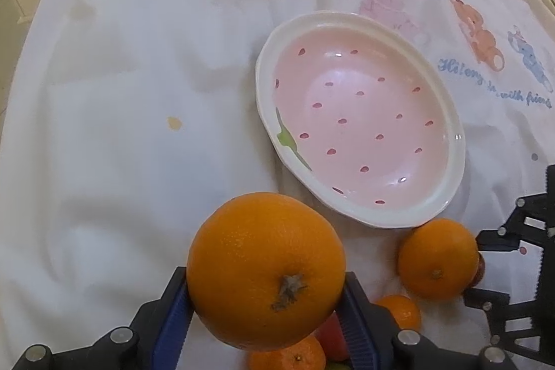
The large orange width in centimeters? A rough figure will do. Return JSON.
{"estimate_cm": 6}
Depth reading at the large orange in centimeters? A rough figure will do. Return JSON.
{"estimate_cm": 9}
